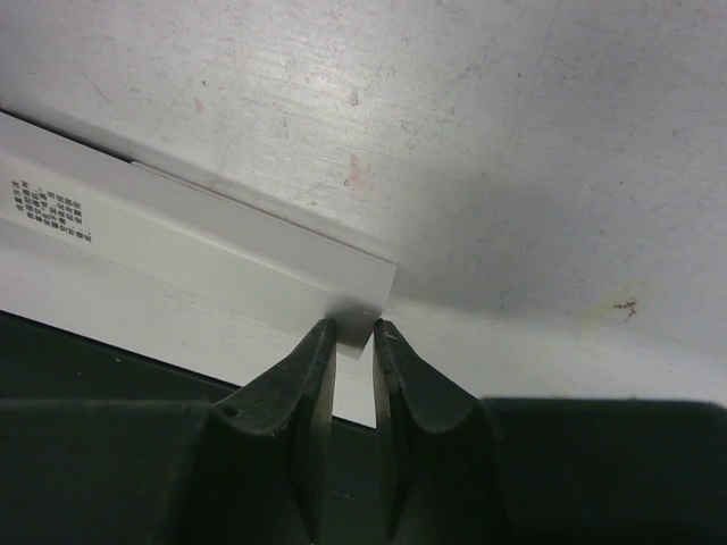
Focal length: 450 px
Distance of the surface at [50, 259] relative to the surface at [46, 120], in cm?
~6.7 cm.

What is the true 3D distance from the surface at [174, 298] to the surface at [410, 510], in cm?
~15.5 cm.

which one closer to camera, the surface at [649, 396] or the surface at [50, 259]?
The surface at [649, 396].

